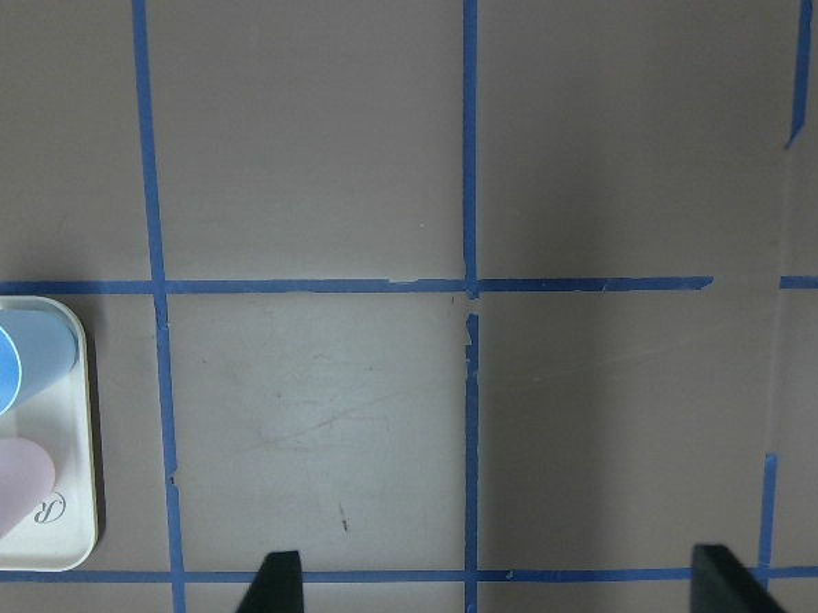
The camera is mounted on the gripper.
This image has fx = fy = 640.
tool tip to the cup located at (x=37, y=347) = 0.412 m
